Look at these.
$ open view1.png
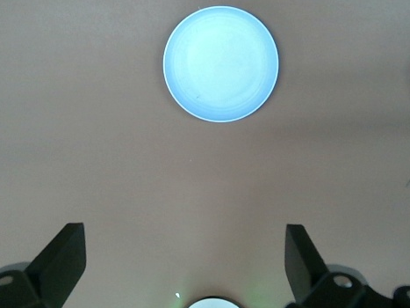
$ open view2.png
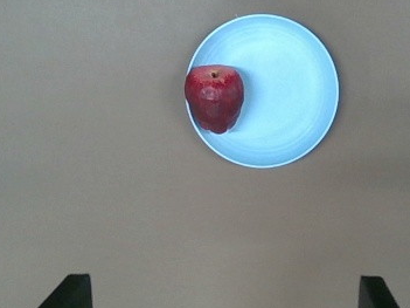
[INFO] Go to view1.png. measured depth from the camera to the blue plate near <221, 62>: 0.604 m
